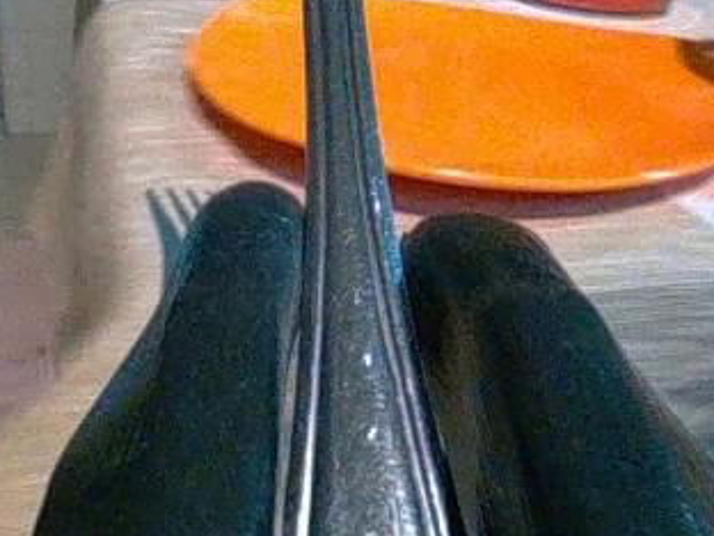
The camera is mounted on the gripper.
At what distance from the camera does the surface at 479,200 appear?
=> Roughly 28.6 centimeters.
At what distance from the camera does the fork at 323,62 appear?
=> Roughly 11.1 centimeters.
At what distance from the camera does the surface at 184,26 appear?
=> Roughly 43.6 centimeters.
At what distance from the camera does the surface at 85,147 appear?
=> Roughly 34.1 centimeters.
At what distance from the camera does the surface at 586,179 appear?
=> Roughly 28.0 centimeters.
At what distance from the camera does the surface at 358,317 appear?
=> Roughly 8.6 centimeters.
